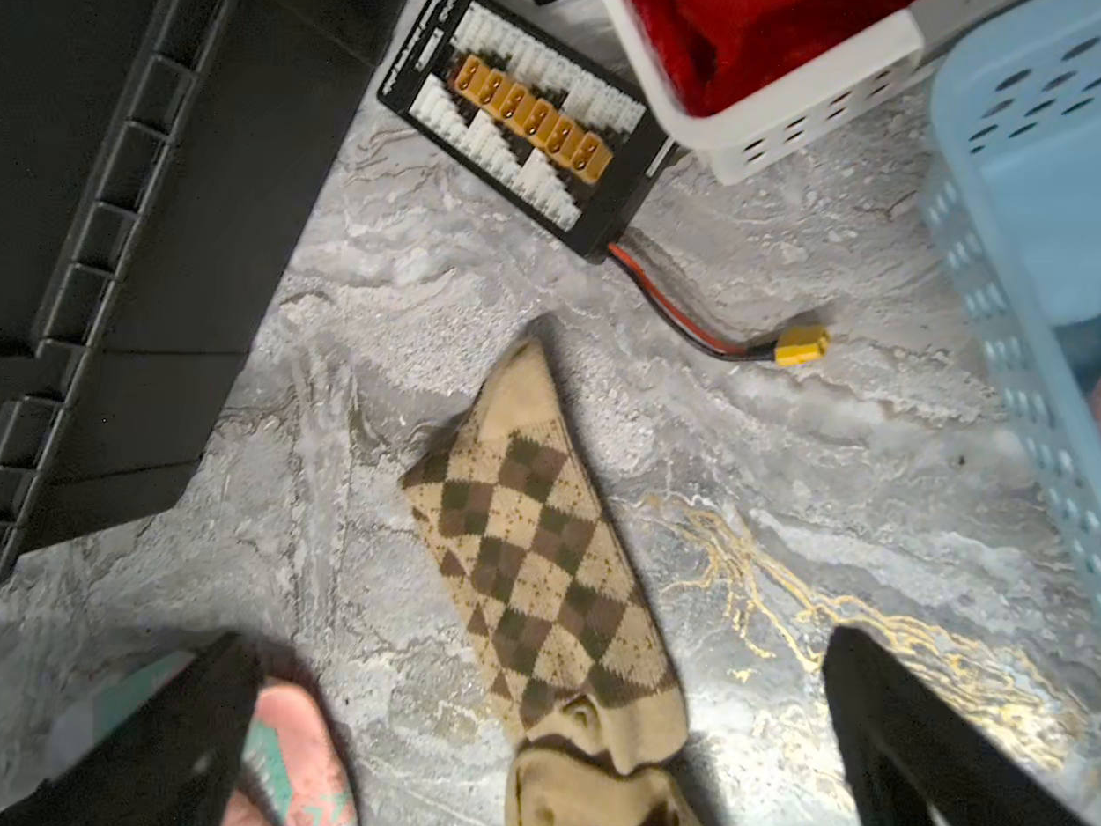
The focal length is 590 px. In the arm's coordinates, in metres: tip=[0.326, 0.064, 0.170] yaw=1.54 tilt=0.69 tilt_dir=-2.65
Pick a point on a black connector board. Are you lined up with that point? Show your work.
Black connector board: at (552, 129)
Spot straight below the gripper: (701, 511)
Error right in the picture ~ -0.055 m
Error up in the picture ~ 0.149 m
Picture right, in the arm's axes = (cos(yaw), sin(yaw)) = (cos(1.54), sin(1.54)) = (0.031, 1.000)
Picture up, in the arm's axes = (-sin(yaw), cos(yaw)) = (-1.000, 0.031)
Move = error right * picture right + error up * picture up = -0.055 * (0.031, 1.000) + 0.149 * (-1.000, 0.031) = (-0.151, -0.050) m
New position = tip + move = (0.326, 0.064) + (-0.151, -0.050) = (0.175, 0.014) m
Distance to move = sqrt((-0.151)**2 + (-0.050)**2) = 0.159 m
Lined up (within 0.02 m)? 0.159 >= 0.02, so no
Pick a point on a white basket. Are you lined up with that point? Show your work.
White basket: at (887, 56)
Spot straight below the gripper: (701, 511)
Error right in the picture ~ 0.063 m
Error up in the picture ~ 0.123 m
Picture right, in the arm's axes = (cos(yaw), sin(yaw)) = (cos(1.54), sin(1.54)) = (0.031, 1.000)
Picture up, in the arm's axes = (-sin(yaw), cos(yaw)) = (-1.000, 0.031)
Move = error right * picture right + error up * picture up = 0.063 * (0.031, 1.000) + 0.123 * (-1.000, 0.031) = (-0.121, 0.067) m
New position = tip + move = (0.326, 0.064) + (-0.121, 0.067) = (0.205, 0.131) m
Distance to move = sqrt((-0.121)**2 + 0.067**2) = 0.138 m
Lined up (within 0.02 m)? 0.138 >= 0.02, so no
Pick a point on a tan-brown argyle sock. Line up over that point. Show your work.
Tan-brown argyle sock: at (512, 522)
Spot straight below the gripper: (701, 511)
Error right in the picture ~ -0.082 m
Error up in the picture ~ -0.009 m
Picture right, in the arm's axes = (cos(yaw), sin(yaw)) = (cos(1.54), sin(1.54)) = (0.031, 1.000)
Picture up, in the arm's axes = (-sin(yaw), cos(yaw)) = (-1.000, 0.031)
Move = error right * picture right + error up * picture up = -0.082 * (0.031, 1.000) + (-0.009) * (-1.000, 0.031) = (0.006, -0.082) m
New position = tip + move = (0.326, 0.064) + (0.006, -0.082) = (0.332, -0.018) m
Distance to move = sqrt(0.006**2 + (-0.082)**2) = 0.082 m
Lined up before moving (within 0.02 m)? 0.082 >= 0.02, so no
